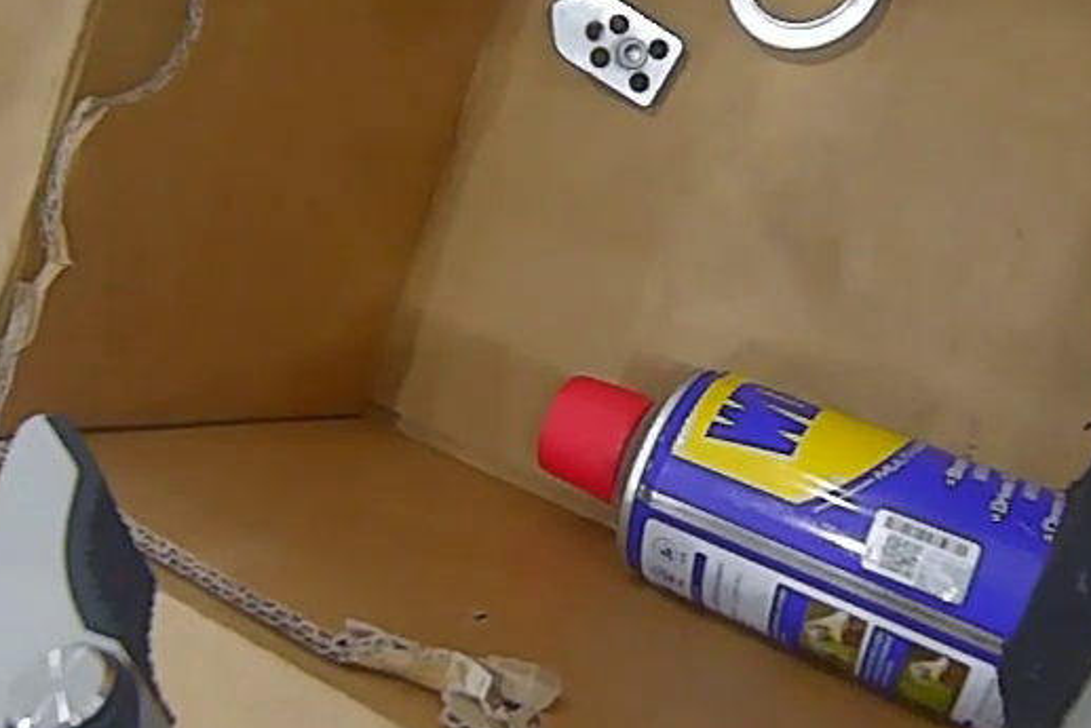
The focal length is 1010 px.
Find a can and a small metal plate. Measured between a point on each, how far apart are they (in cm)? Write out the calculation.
Can: pixel (802, 524), depth ~ 24.5 cm
Small metal plate: pixel (613, 45), depth ~ 32.1 cm
Gap in the image plane ~ 14.9 cm
Depth gap = 32.1 - 24.5 = 7.6 cm
Distance = sqrt(gap in the image plane**2 + depth gap**2) = sqrt(14.9**2 + 7.6**2) = 16.7 cm
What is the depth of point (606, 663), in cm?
22.6
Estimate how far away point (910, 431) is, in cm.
30.2
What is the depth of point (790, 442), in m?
0.26
